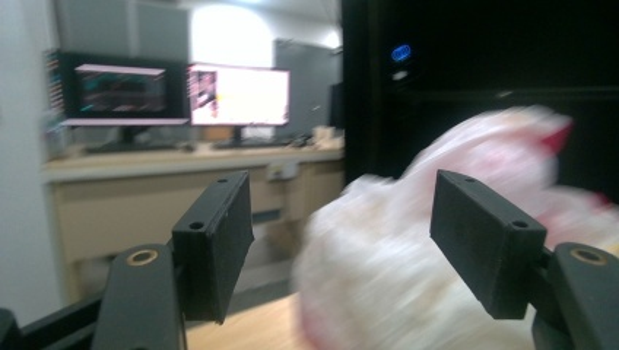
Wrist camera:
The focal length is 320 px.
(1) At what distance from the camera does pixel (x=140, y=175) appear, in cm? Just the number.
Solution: 135.9
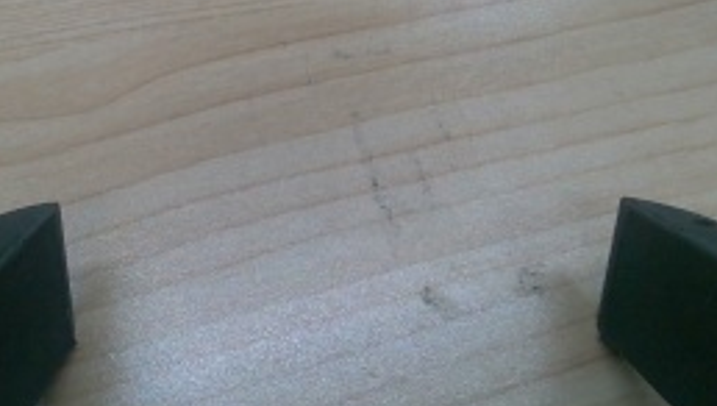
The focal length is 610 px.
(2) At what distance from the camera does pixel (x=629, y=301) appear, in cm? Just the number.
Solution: 9.3
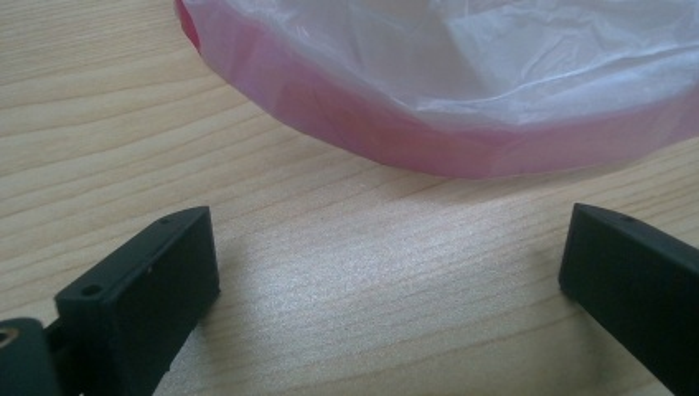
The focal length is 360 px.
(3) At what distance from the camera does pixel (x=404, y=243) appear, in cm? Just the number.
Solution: 10.6
